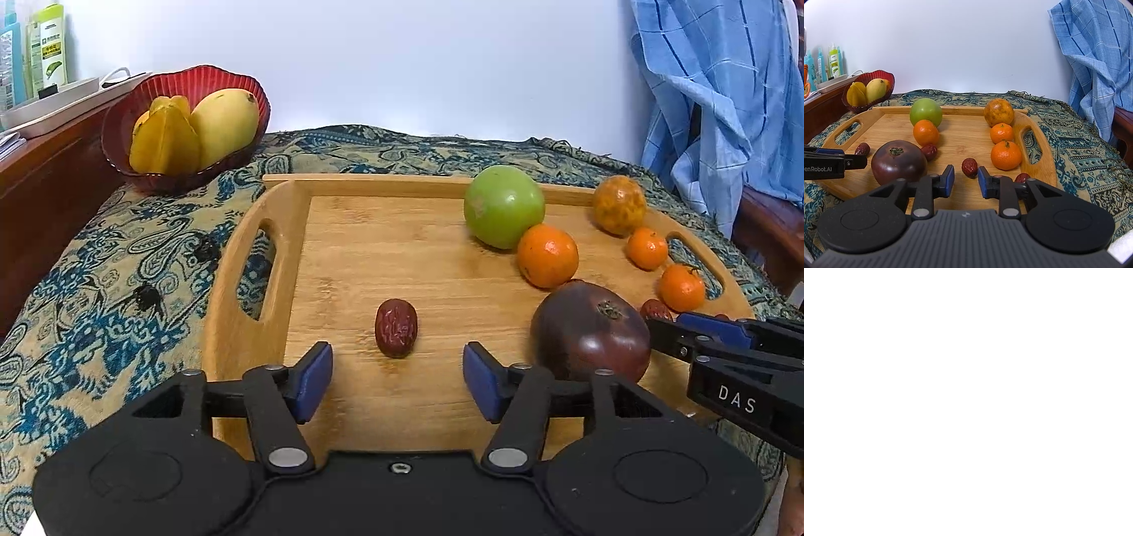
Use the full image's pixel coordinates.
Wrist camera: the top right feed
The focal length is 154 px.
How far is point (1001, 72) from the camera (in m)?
0.610
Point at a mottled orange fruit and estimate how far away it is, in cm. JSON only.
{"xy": [998, 112], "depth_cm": 25.5}
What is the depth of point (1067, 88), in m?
0.606
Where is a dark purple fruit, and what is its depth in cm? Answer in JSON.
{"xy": [899, 162], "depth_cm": 14.4}
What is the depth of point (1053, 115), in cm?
37.8
